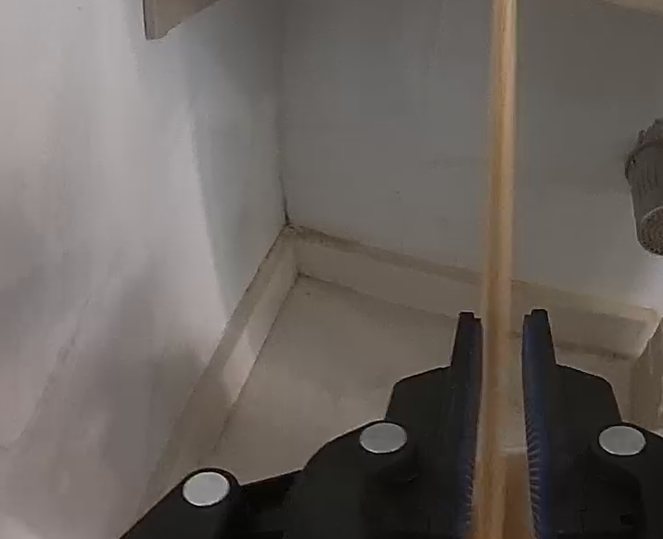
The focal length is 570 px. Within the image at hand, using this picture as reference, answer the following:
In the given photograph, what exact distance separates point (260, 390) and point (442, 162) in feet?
0.652

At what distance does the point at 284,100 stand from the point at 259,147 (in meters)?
0.037

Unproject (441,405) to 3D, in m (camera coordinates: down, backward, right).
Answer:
(0.022, -0.091, 0.017)

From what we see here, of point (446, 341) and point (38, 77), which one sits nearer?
point (38, 77)

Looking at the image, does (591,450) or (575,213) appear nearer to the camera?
(591,450)

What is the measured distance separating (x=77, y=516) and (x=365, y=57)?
11.61 inches

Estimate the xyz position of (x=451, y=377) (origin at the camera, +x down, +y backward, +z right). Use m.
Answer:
(0.019, -0.098, 0.020)

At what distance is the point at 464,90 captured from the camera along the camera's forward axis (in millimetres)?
315

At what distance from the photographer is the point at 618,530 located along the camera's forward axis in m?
0.062

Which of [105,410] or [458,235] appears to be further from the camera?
[458,235]

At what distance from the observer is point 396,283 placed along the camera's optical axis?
1.410 ft

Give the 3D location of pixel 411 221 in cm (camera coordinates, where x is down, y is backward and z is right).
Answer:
(-3.4, -39.9, 5.6)

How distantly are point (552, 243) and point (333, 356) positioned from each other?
17.5 cm

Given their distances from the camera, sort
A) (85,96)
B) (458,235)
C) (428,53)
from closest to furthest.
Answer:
(85,96) < (428,53) < (458,235)

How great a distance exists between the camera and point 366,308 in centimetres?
44.1

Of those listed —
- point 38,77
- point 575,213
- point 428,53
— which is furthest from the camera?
point 575,213

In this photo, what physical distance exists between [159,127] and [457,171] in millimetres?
195

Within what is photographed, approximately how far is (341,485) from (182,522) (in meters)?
0.023

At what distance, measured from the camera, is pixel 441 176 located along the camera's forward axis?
36.3cm

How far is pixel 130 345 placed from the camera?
0.878ft

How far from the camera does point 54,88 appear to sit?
176 millimetres

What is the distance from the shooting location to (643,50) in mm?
258

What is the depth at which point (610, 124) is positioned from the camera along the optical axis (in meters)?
0.295
